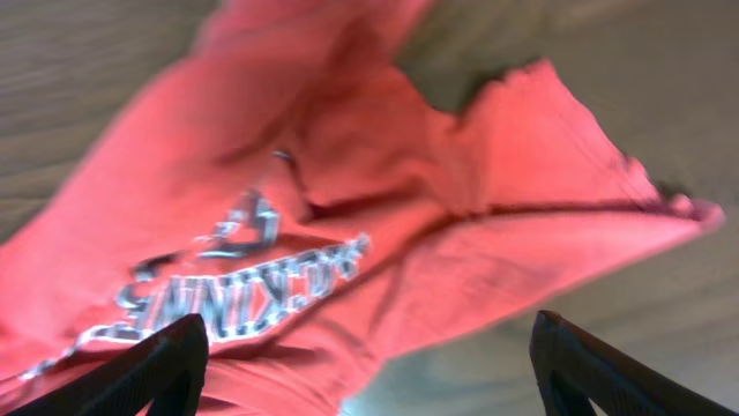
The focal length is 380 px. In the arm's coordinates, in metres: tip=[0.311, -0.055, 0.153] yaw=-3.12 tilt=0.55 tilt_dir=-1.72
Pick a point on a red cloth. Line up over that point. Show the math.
Red cloth: at (457, 215)
Going straight down, the gripper lands at: (342, 285)
Offset right in the picture: about 0.082 m
Offset up in the picture: about 0.048 m
Picture right, in the arm's axes = (cos(yaw), sin(yaw)) = (cos(-3.12), sin(-3.12)) = (-1.000, -0.022)
Picture up, in the arm's axes = (-sin(yaw), cos(yaw)) = (0.022, -1.000)
Move = offset right * picture right + offset up * picture up = 0.082 * (-1.000, -0.022) + 0.048 * (0.022, -1.000) = (-0.081, -0.050) m
Goal = tip + move = (0.311, -0.055) + (-0.081, -0.050) = (0.230, -0.105) m
Length of the move = sqrt((-0.081)^2 + (-0.050)^2) = 0.095 m
Lined up to begin with (within 0.02 m)? 0.095 >= 0.02, so no
